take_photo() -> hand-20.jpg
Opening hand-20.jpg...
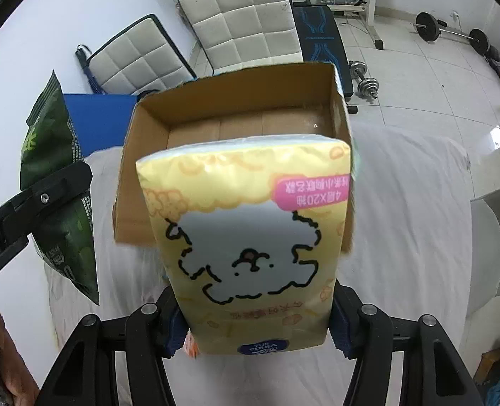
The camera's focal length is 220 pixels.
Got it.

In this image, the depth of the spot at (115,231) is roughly 276 millimeters.
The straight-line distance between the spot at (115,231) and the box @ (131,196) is 62 millimeters.
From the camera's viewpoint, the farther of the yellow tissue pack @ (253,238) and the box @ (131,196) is the box.
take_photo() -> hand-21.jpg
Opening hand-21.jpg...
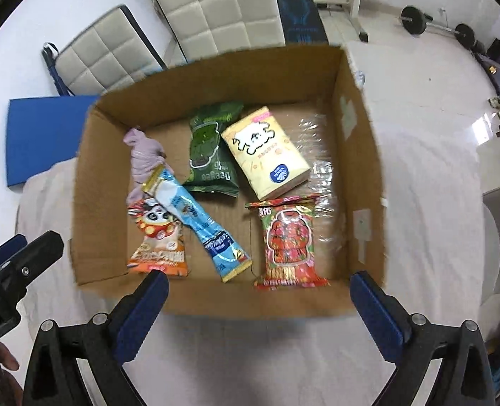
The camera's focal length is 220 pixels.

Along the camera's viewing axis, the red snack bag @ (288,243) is 212 millimeters out.
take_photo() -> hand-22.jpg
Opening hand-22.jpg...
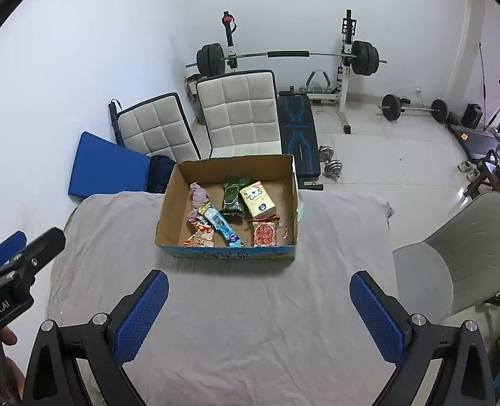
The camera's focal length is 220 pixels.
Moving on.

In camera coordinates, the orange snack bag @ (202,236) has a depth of 531 millimeters.
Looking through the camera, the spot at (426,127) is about 1669 millimeters away.
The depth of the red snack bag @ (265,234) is 508 millimeters.
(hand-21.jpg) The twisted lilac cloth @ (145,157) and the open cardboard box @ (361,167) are 249 millimeters apart.
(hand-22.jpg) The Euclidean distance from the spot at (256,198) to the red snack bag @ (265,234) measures 96 millimeters.
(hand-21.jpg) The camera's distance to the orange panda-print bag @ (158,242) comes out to 244 millimeters.
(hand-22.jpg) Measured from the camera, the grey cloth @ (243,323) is 432 millimeters away.
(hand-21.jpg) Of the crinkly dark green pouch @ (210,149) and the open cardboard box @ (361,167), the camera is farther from the crinkly dark green pouch.
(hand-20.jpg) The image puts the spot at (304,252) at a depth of 70 millimeters.
